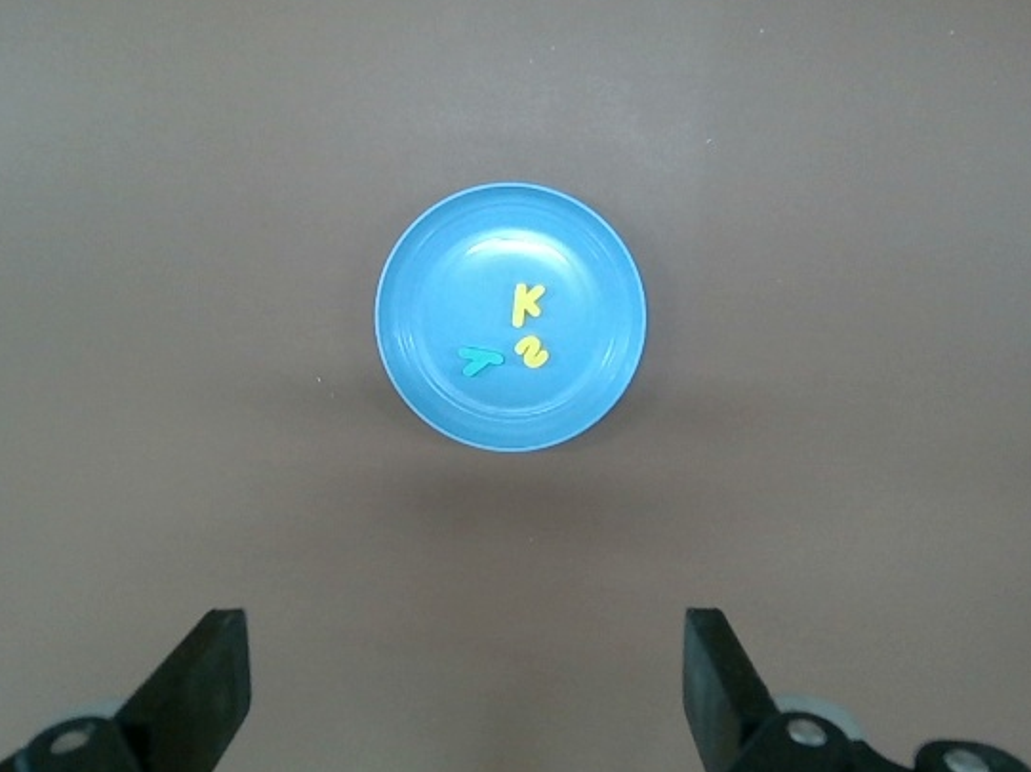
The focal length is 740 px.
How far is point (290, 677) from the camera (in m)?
0.613
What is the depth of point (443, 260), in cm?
55.2
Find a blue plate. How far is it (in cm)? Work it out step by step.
Position in the image: (511, 290)
Edges: (376, 317), (645, 317)
Size in pixels = 645 - 376 = 269 px
Physical size ≈ 19.7 cm
Depth = focal length × physical size / size in pixels = 740 × 19.7 / 269 = 54.2 cm
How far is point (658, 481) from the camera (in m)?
0.577
